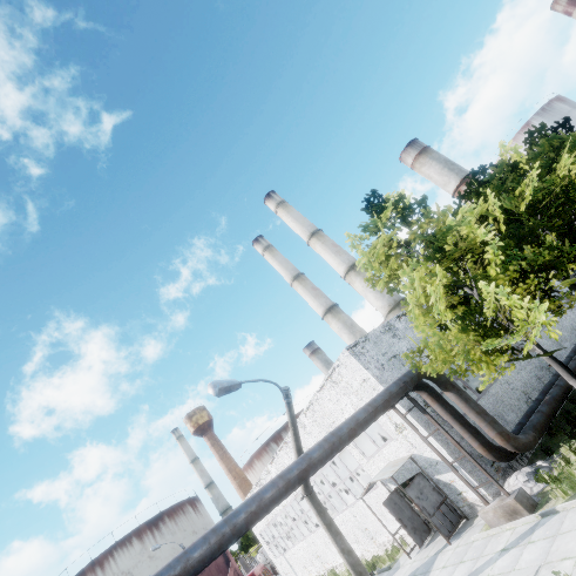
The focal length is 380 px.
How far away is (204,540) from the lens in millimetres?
8571

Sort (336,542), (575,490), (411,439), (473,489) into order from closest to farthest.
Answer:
(575,490), (336,542), (473,489), (411,439)

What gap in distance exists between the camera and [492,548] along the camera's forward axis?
11420 millimetres

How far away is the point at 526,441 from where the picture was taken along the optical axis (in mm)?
13428

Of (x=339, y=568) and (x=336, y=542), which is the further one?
(x=339, y=568)

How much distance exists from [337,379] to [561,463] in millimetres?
8733

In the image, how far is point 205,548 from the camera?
8437mm

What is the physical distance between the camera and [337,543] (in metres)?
11.9

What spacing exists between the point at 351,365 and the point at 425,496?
19.7 feet

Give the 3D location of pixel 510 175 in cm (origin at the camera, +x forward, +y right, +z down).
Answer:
(1467, 819, -411)

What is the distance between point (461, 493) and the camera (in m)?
14.8

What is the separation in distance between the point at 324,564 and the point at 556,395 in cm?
1959

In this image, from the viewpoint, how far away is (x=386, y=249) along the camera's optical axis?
1342 cm

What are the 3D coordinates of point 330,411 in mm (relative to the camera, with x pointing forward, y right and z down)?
(19339, 2150, 6420)

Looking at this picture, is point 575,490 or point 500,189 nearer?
point 575,490

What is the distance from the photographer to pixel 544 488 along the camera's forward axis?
483 inches

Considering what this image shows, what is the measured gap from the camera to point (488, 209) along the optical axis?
13849mm

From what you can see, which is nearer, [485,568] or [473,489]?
[485,568]

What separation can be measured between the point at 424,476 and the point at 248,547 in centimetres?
6342

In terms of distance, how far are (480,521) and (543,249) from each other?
1003cm

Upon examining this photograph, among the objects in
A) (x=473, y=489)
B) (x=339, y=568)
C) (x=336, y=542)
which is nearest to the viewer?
(x=336, y=542)

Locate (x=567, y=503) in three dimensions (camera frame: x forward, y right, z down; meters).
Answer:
(10.14, 7.33, 5.72)

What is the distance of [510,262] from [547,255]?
0.92 m
